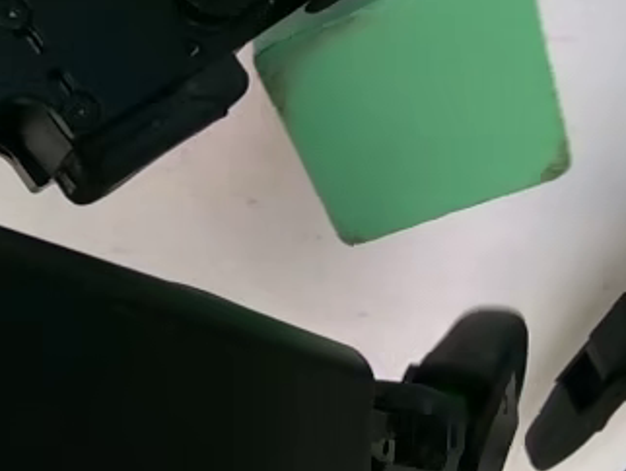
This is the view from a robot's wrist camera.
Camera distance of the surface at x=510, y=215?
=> Its depth is about 34 cm.
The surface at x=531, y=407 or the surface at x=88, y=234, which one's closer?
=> The surface at x=88, y=234, it seems.
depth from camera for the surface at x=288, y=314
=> 38 cm.
